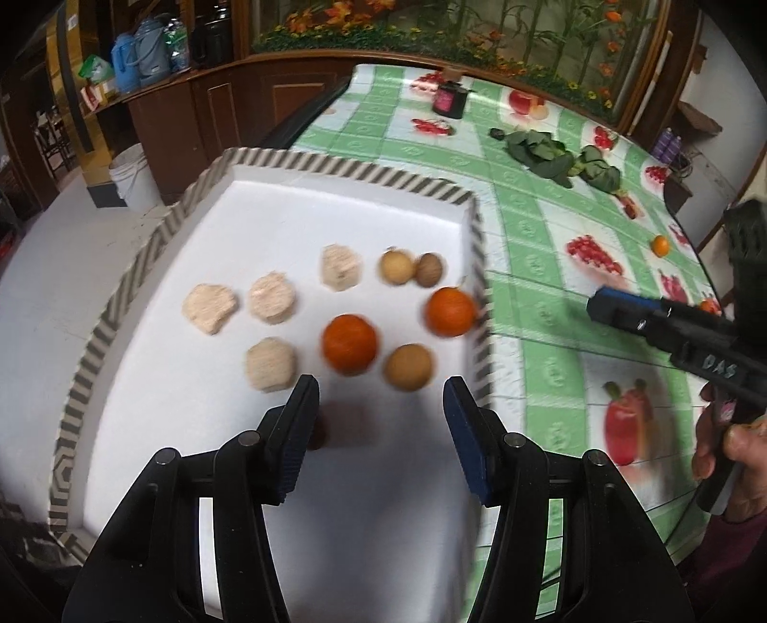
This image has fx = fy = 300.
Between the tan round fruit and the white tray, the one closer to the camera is the tan round fruit.
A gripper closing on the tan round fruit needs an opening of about 26 millimeters.
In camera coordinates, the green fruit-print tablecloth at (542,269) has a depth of 239 millimeters.
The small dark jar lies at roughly 383 millimeters from the camera.
